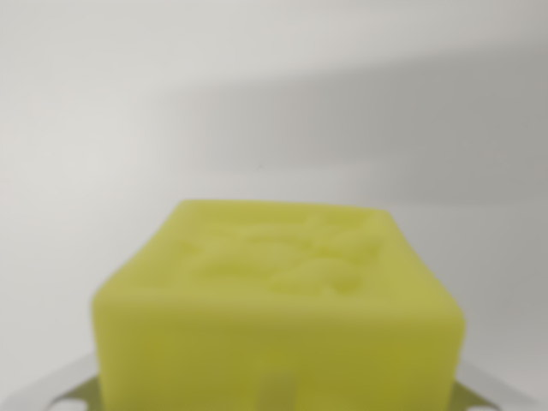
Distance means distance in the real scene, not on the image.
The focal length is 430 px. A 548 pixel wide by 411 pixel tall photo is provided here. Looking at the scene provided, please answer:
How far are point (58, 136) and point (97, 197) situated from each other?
35 mm

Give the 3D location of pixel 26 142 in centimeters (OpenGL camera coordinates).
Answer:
(-12.6, 3.2, -21.7)

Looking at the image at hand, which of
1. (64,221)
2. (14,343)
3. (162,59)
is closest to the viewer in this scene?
(162,59)

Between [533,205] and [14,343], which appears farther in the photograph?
[14,343]

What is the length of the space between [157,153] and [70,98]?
1.89 inches

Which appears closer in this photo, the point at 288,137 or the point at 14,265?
the point at 288,137

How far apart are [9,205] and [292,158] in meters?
0.15

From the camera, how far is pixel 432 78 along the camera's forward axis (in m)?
0.21

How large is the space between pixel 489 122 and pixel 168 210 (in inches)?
6.53

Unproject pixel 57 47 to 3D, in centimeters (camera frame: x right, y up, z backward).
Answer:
(-10.4, 7.4, -20.4)

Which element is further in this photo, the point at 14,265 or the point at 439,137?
the point at 14,265

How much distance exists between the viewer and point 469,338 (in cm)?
24.5

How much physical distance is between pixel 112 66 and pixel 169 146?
0.04 m

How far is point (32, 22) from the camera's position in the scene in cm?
20.1

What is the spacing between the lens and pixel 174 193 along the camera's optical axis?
224mm

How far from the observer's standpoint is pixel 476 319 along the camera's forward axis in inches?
9.50

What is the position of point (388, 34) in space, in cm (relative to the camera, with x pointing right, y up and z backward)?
(5.0, 7.9, -20.1)

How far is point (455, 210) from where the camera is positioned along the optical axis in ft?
0.74

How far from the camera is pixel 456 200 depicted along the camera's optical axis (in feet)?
0.73

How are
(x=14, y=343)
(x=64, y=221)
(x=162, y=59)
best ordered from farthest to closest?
1. (x=14, y=343)
2. (x=64, y=221)
3. (x=162, y=59)

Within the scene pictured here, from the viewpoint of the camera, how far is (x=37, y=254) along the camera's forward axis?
23.4 centimetres

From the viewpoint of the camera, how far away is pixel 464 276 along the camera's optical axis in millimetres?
235

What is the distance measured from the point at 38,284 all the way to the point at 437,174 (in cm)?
22.0
